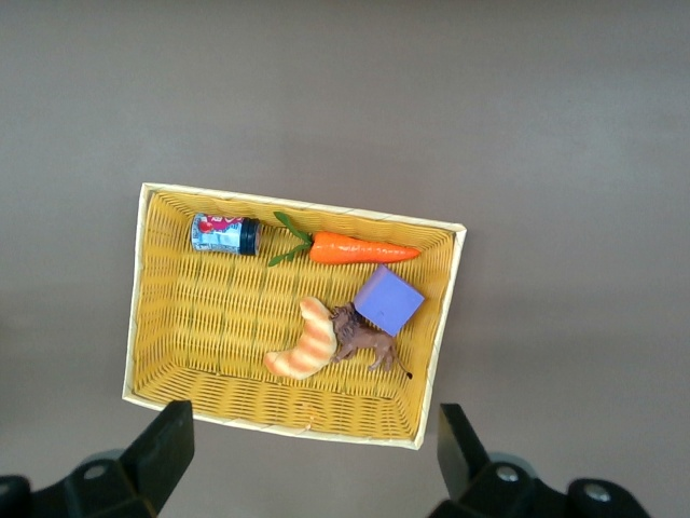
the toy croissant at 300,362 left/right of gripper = left
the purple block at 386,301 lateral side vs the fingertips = right
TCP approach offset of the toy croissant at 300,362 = 374 mm
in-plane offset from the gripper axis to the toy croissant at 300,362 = left: 48 mm, then down: 117 mm
